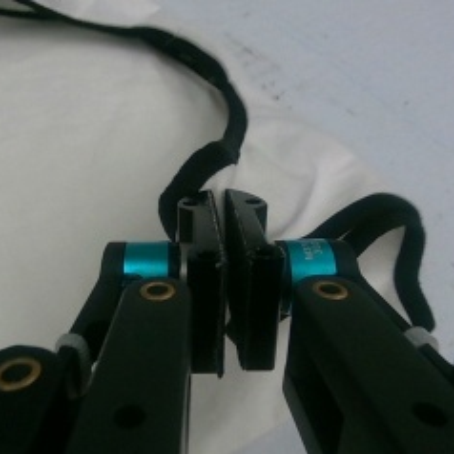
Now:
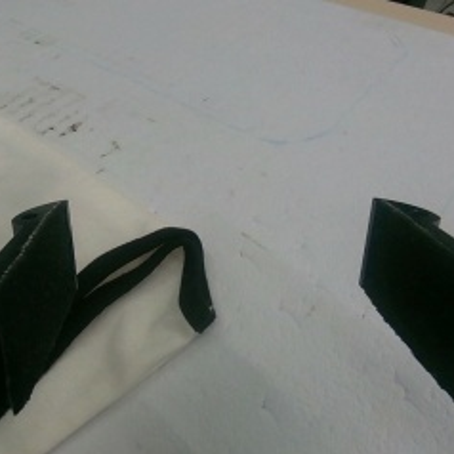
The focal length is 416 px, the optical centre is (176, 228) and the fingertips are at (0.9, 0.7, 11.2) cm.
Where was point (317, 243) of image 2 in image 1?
out of view
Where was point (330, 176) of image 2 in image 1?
out of view
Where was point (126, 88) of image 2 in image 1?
[322, 69]
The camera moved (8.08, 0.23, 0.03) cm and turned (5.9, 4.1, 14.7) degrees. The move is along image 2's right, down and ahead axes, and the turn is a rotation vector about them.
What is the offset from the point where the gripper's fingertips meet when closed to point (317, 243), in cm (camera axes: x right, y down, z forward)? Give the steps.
Same point in image 1: out of view, so can't triangulate
Estimated depth ≈ 18.4 cm
Right of the camera = (x − centre x) × depth ÷ focal length = (317 − 176) × 18.4 ÷ 416 = 6.2 cm
Down from the camera = (y − centre y) × depth ÷ focal length = (243 − 228) × 18.4 ÷ 416 = 0.7 cm
From the fingertips = (right, down, depth) − fingertips = (6.2, 0.7, 18.4) − (0.9, 0.7, 11.2) = (5.3, 0.0, 7.2) cm
Would closing now pinch that exact spot? no
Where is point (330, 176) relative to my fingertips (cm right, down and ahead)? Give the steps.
Same point in image 1: out of view, so can't triangulate
Estimated depth ≈ 21.2 cm
Right of the camera = (x − centre x) × depth ÷ focal length = (330 − 176) × 21.2 ÷ 416 = 7.8 cm
Down from the camera = (y − centre y) × depth ÷ focal length = (176 − 228) × 21.2 ÷ 416 = -2.6 cm
From the fingertips = (right, down, depth) − fingertips = (7.8, -2.6, 21.2) − (0.9, 0.7, 11.2) = (6.9, -3.3, 10.0) cm
Would closing now pinch that exact spot? no
